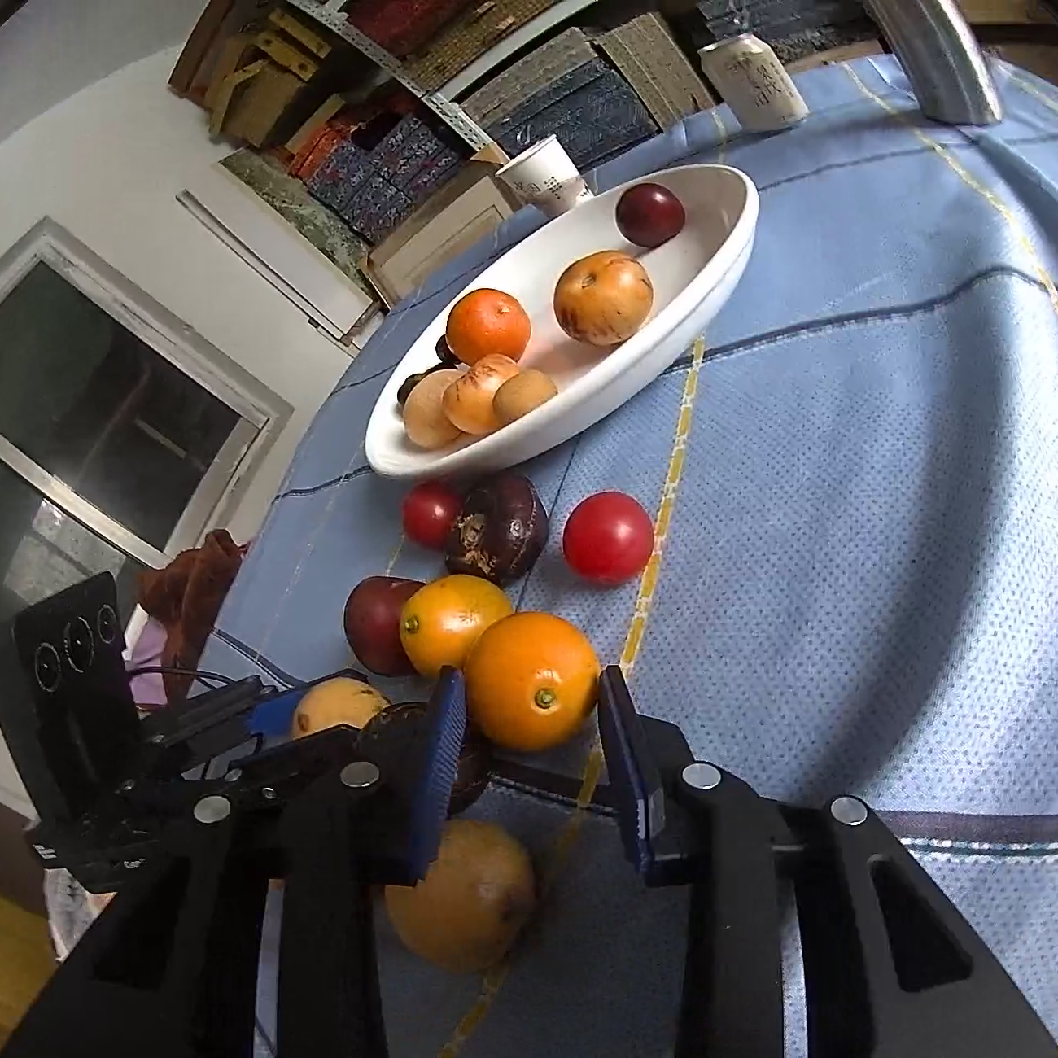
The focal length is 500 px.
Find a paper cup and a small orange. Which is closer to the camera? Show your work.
Paper cup: pixel (540, 174), depth ≈ 37.0 cm
Small orange: pixel (531, 670), depth ≈ 11.5 cm
Comparison: 11.5 < 37.0
Closer to the camera: small orange
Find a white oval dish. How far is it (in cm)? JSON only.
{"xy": [713, 229], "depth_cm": 20.7}
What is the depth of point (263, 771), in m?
0.139
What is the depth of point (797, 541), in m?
0.119
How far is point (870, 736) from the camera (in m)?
0.082
